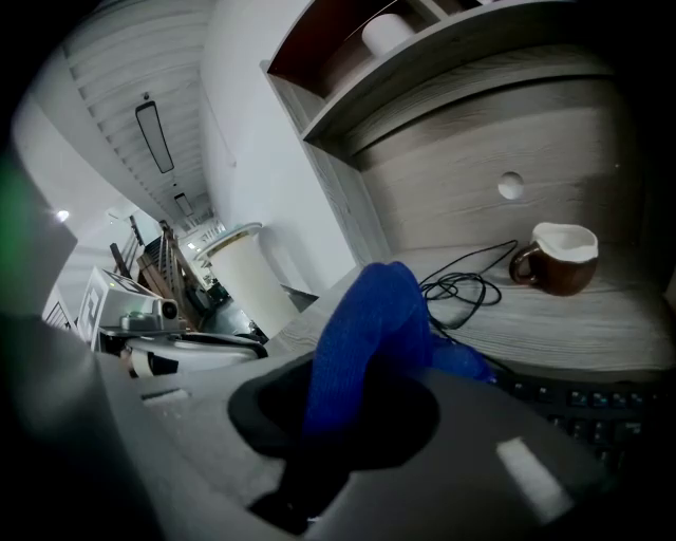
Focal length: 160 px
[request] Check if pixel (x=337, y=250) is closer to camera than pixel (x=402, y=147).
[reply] No
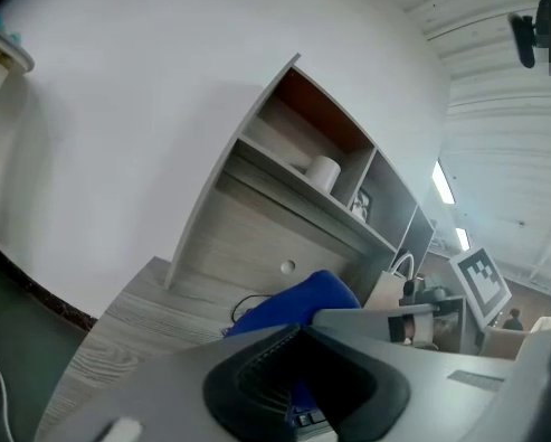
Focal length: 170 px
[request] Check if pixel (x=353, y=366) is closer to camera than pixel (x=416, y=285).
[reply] Yes
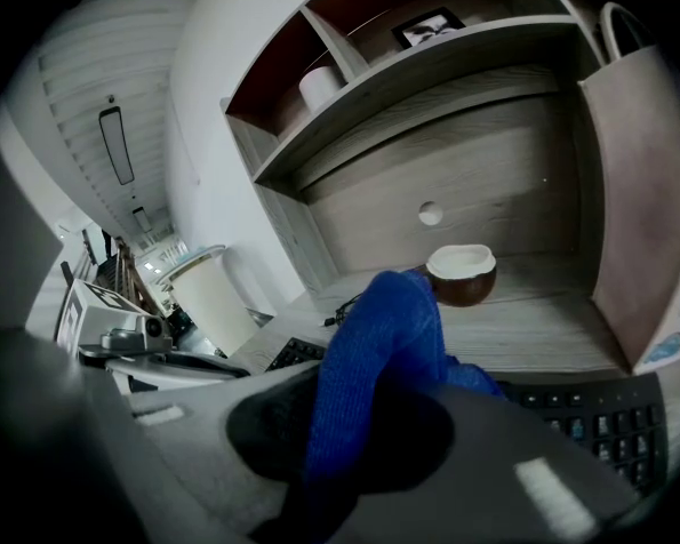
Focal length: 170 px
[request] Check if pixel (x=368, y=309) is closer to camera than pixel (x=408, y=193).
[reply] Yes
